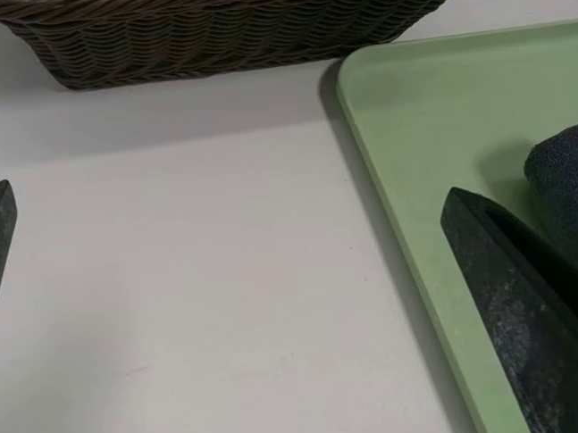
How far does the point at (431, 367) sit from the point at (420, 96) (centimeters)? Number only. 17.3
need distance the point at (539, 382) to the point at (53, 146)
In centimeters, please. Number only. 29.1
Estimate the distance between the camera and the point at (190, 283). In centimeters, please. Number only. 29.5
